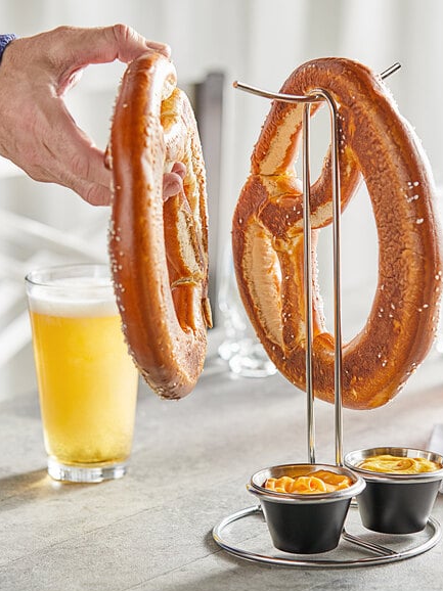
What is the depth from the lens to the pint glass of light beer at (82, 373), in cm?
107.5
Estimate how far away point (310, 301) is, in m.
0.939
